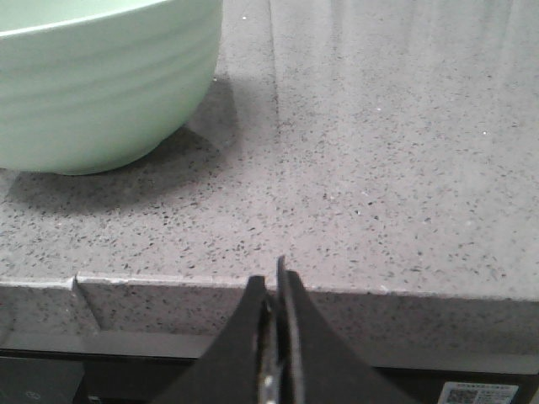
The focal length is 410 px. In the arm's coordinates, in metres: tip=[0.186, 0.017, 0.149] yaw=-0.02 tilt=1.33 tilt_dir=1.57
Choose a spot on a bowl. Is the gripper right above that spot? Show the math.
Bowl: pixel (93, 92)
Spot straight below the gripper: (289, 386)
Offset right in the picture: about -0.075 m
Offset up in the picture: about 0.098 m
Picture right, in the arm's axes = (cos(yaw), sin(yaw)) = (cos(-0.02), sin(-0.02)) = (1.000, -0.020)
Picture up, in the arm's axes = (-sin(yaw), cos(yaw)) = (0.020, 1.000)
Move = offset right * picture right + offset up * picture up = -0.075 * (1.000, -0.020) + 0.098 * (0.020, 1.000) = (-0.073, 0.100) m
New position = tip + move = (0.186, 0.017) + (-0.073, 0.100) = (0.113, 0.117) m
Length of the move = sqrt((-0.073)^2 + 0.100^2) = 0.124 m
Lined up (within 0.02 m)? 0.124 >= 0.02, so no
